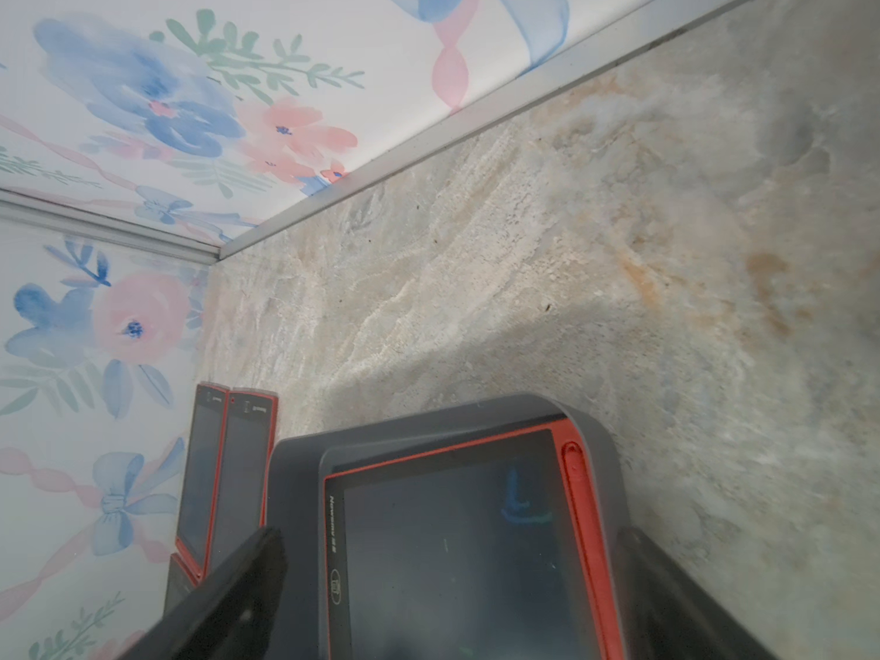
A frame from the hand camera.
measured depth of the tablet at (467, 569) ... 0.207m
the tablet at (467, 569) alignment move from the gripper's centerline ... right by 0.007m, down by 0.112m
